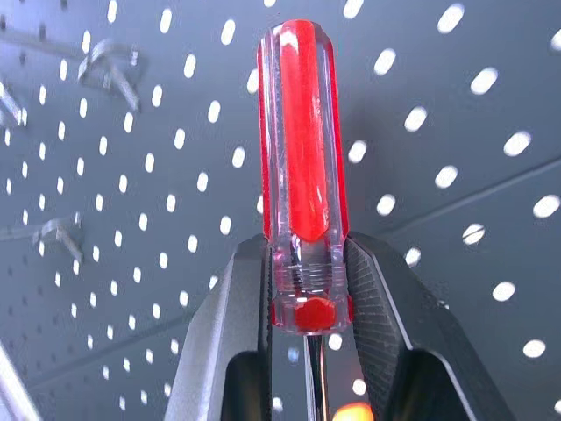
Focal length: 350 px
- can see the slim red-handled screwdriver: Y.
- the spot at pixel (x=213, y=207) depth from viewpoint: 17.1 centimetres.
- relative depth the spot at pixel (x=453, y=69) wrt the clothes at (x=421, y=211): Not visible.
